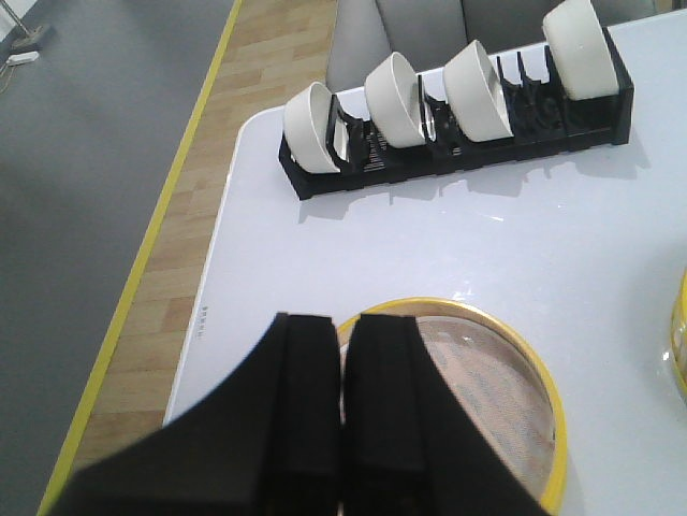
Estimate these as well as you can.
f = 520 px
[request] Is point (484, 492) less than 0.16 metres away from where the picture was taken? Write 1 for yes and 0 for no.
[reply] 1
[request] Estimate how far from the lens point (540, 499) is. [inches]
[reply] ~15.2 inches
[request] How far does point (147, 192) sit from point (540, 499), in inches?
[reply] ~83.7 inches
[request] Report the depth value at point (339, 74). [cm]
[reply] ~84.1 centimetres
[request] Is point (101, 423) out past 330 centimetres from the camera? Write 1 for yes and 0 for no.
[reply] 0
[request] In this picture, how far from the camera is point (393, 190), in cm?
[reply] ~66.7 centimetres
